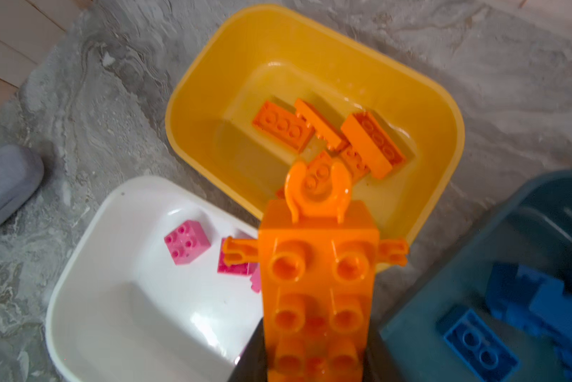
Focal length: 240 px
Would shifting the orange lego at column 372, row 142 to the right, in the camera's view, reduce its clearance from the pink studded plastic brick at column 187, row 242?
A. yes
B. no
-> B
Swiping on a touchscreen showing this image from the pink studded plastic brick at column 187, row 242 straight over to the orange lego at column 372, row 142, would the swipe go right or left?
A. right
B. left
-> A
